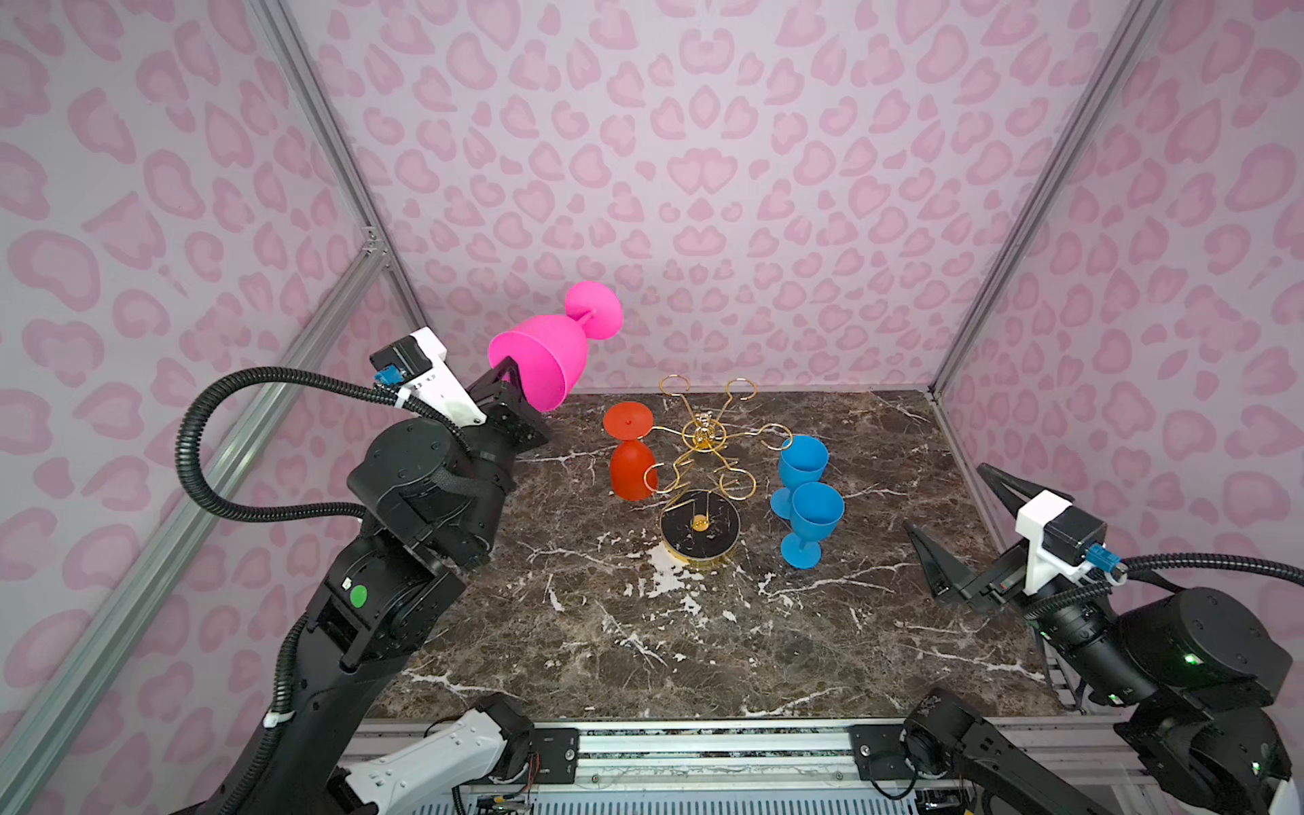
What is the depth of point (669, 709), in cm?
79.4
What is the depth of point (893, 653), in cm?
84.2
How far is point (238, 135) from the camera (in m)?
0.669
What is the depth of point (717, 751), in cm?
76.2
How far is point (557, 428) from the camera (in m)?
1.164
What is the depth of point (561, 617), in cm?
88.8
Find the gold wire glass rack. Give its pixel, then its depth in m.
(701, 517), 0.976 m
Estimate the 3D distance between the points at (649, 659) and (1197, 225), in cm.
98.5
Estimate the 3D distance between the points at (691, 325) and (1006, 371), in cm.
65.7
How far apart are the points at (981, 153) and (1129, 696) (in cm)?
84.2
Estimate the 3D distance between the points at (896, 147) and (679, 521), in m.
0.756
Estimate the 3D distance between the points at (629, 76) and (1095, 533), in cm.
83.8
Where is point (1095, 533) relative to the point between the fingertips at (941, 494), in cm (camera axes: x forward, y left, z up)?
-14.2, -3.4, -1.1
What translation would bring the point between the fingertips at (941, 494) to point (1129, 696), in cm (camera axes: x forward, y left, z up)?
-10.9, -8.7, -14.4
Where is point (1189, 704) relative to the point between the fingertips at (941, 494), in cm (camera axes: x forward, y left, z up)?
-13.8, -10.5, -13.5
